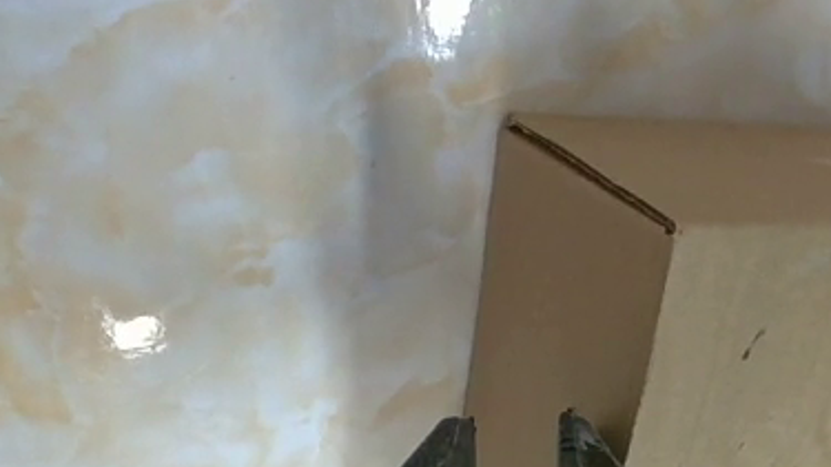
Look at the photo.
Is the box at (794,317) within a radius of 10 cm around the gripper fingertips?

Yes.

